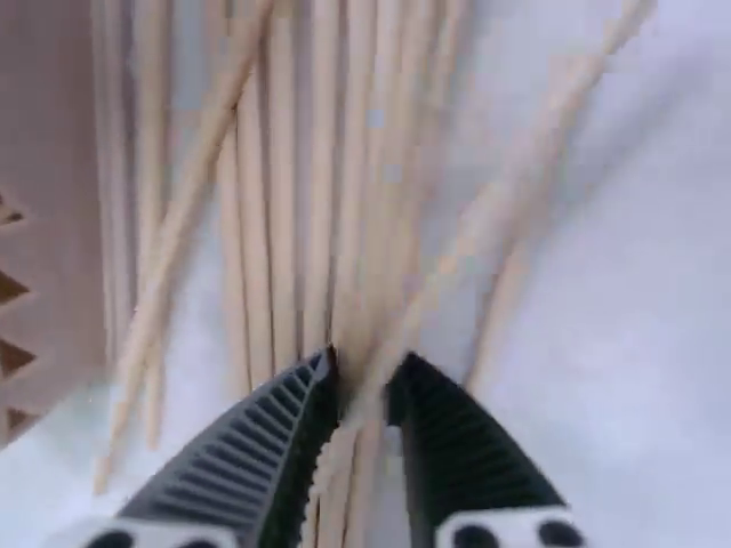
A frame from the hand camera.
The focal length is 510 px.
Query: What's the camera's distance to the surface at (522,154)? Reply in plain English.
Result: The surface at (522,154) lies at roughly 11.8 centimeters from the camera.
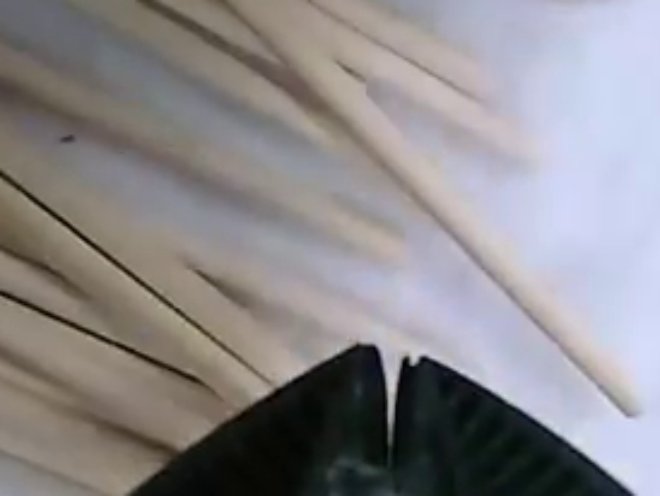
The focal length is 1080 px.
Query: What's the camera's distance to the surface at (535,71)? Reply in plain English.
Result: The surface at (535,71) lies at roughly 18.0 centimeters from the camera.
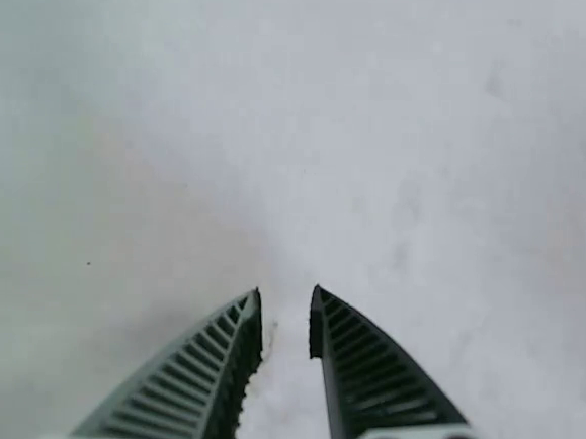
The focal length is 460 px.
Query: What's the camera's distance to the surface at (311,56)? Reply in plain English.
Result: The surface at (311,56) lies at roughly 17.7 centimeters from the camera.
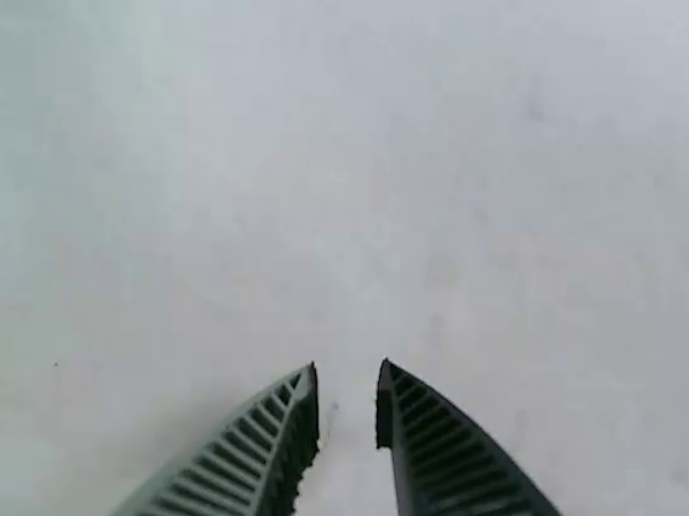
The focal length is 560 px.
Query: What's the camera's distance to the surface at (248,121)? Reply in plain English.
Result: The surface at (248,121) lies at roughly 18.0 centimeters from the camera.
